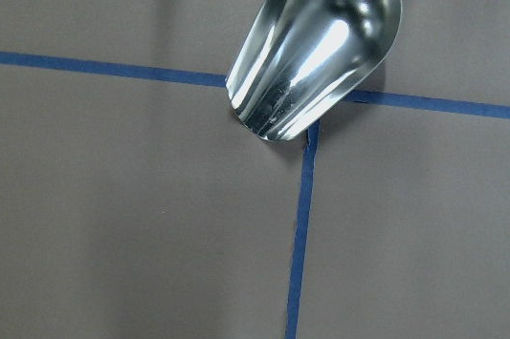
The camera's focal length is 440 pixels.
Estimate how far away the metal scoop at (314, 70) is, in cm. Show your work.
True size ≈ 10.8 cm
Edge pixels: (231, 70), (372, 70)
Size in pixels = 372 - 231 = 141 px
Distance = focal length · true size / size in pixels = 440 · 10.8 / 141 = 33.7 cm
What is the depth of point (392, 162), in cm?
36.0
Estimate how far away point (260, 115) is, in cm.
34.8
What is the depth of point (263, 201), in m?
0.360
